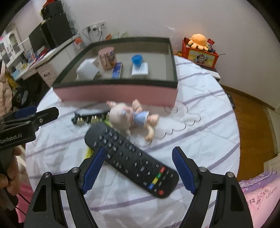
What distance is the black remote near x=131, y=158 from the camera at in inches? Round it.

5 inches.

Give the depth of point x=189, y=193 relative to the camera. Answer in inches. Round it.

5 inches.

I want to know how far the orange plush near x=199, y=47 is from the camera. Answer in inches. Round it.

25 inches.

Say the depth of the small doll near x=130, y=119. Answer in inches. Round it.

6 inches.

